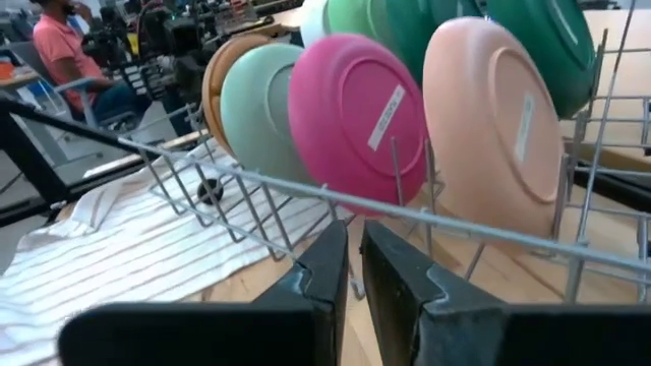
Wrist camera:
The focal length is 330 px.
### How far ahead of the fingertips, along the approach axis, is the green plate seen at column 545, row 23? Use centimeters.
28.9 centimeters forward.

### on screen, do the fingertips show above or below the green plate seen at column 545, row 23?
Below.

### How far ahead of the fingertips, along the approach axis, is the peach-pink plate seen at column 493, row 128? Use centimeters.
11.4 centimeters forward.

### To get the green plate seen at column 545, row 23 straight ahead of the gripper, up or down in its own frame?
Up.

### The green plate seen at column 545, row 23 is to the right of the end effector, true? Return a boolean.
true

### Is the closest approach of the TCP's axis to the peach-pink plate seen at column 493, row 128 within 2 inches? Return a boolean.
false

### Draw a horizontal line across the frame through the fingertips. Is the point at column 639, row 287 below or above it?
Below.

